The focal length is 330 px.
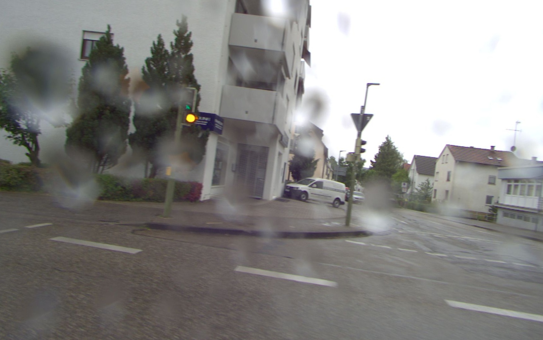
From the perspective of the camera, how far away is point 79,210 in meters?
7.52

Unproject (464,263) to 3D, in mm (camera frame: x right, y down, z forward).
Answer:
(4585, 2140, 7660)

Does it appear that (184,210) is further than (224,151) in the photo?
No

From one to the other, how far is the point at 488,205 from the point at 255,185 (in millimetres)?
43689

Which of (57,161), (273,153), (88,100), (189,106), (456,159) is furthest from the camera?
(456,159)

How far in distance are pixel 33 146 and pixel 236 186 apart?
839cm

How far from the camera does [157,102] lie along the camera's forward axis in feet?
34.6

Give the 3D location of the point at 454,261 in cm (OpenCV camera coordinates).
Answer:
(442, 212, 781)

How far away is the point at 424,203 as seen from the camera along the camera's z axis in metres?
52.5

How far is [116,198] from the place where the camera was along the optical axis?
30.7 feet

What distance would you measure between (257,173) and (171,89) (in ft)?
23.6

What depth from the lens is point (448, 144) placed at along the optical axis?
5113 cm

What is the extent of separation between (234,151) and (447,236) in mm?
10219

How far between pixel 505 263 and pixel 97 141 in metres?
11.3

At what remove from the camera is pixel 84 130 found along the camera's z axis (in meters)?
8.94

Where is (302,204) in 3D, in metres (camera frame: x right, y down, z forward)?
(1.69, 1.84, 18.08)

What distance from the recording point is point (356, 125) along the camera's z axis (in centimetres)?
1170

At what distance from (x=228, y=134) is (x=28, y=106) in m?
7.17

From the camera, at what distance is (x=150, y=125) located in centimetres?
986

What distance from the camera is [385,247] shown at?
28.7 ft

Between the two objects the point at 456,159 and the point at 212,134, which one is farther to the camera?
the point at 456,159

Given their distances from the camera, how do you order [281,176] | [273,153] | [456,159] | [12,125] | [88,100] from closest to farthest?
1. [88,100]
2. [12,125]
3. [273,153]
4. [281,176]
5. [456,159]
